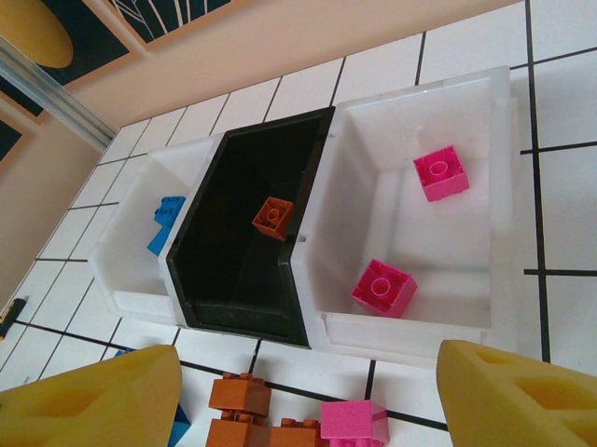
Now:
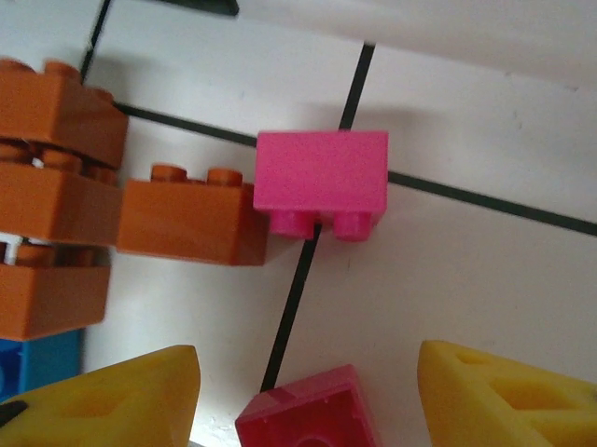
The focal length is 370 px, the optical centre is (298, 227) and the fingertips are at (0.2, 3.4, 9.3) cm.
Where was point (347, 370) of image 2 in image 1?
out of view
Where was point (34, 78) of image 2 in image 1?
[237, 382]
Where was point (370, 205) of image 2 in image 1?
[367, 434]
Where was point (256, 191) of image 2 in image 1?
[321, 430]
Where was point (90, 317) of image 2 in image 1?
out of view
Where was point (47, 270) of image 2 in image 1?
out of view
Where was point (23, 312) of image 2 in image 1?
out of view
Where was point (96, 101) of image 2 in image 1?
[258, 386]
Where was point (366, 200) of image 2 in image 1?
[364, 432]
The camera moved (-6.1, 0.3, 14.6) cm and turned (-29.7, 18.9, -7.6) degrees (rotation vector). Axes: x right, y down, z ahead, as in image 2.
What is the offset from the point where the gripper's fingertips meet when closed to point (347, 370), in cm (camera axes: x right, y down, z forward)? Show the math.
Same point in image 1: out of view, so can't triangulate
Depth by eye ≈ 10.4 cm
Right of the camera = (x - centre x) × depth / focal length = (347 - 298) × 10.4 / 370 = 1.4 cm
Down from the camera = (y - centre y) × depth / focal length = (370 - 227) × 10.4 / 370 = 4.0 cm
From the fingertips = (right, down, depth) - fingertips = (1.4, 4.0, 10.4) - (0.2, 3.4, 9.3) = (1.2, 0.6, 1.1) cm
Would closing now pinch that exact spot? maybe
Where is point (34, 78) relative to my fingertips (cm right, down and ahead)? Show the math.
Same point in image 1: (237, 382)
Lens distortion: small
With the camera's turn undone = (237, 382) rotated by (29.7, -18.9, 7.6) degrees = (98, 168)
Parallax in y = 168 - 78 = 90 px
Pixels from centre = 168 - 227 = -59 px
Depth = (focal length × move down - pixels from centre × move ahead) / parallax = (370 × 0.3 - (-59) × 14.6) / 90 = (111 - (-861.4)) / 90 = 972.4 / 90 = 10.8 cm
Right of the camera = (x - centre x) × depth / focal length = (34 - 298) × 10.8 / 370 = -7.7 cm
Down from the camera = (y - centre y) × depth / focal length = (78 - 227) × 10.8 / 370 = -4.3 cm
From the fingertips = (right, down, depth) - fingertips = (-7.7, -4.3, 10.8) - (0.2, 3.4, 9.3) = (-7.9, -7.7, 1.5) cm
Would closing now pinch that exact spot? no
